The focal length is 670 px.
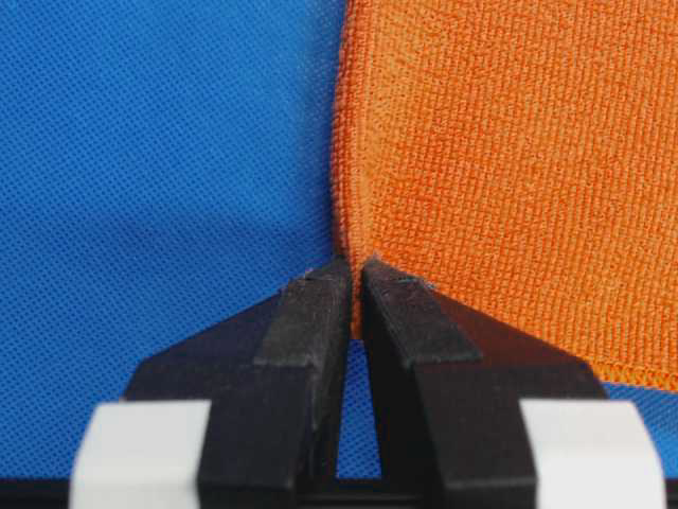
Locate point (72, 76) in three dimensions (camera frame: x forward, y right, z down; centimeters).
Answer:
(16.2, -6.1, -4.2)

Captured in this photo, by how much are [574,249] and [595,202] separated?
14 mm

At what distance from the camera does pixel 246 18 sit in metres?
0.16

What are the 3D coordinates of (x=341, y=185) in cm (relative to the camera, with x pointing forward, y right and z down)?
(16.7, 0.4, -1.6)

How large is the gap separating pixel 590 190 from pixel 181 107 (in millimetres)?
106

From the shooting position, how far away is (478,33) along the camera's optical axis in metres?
0.18

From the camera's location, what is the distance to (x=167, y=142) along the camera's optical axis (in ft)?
0.54

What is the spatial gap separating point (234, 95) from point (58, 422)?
89 mm

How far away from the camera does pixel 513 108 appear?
0.18m

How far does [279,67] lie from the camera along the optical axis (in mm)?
164

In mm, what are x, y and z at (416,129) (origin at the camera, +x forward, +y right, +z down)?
(175, 23, -31)

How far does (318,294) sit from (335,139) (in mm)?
67

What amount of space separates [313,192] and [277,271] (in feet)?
0.07

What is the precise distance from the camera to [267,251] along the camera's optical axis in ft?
0.53

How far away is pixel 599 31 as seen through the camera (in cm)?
17.6

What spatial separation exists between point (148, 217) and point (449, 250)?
76 mm

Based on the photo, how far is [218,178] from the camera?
0.539 ft

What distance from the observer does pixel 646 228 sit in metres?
0.17
